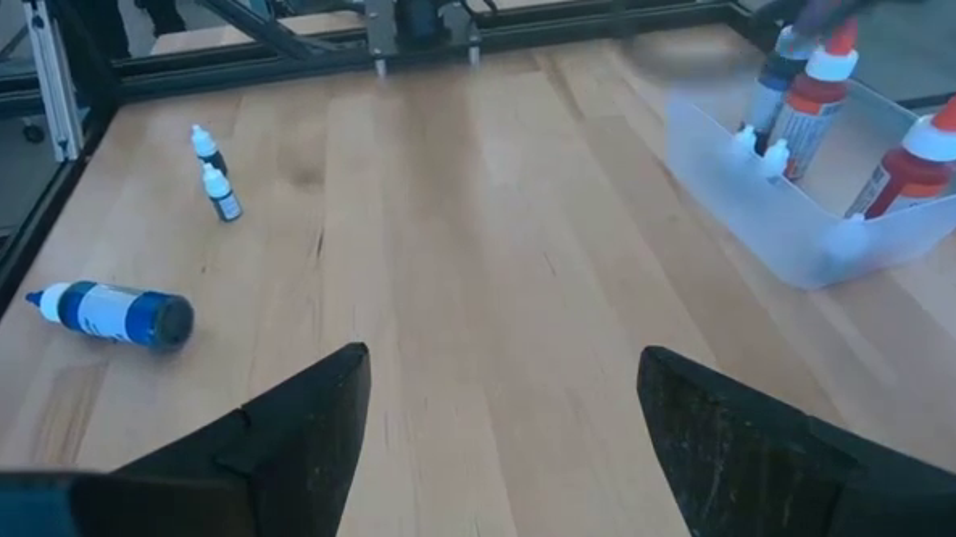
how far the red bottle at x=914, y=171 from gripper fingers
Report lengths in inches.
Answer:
Around 13.0 inches, I'd say.
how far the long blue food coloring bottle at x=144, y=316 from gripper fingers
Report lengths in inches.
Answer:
Around 11.6 inches, I'd say.
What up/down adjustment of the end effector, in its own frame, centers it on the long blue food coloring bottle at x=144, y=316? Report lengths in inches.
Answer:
It's 2.9 inches down.
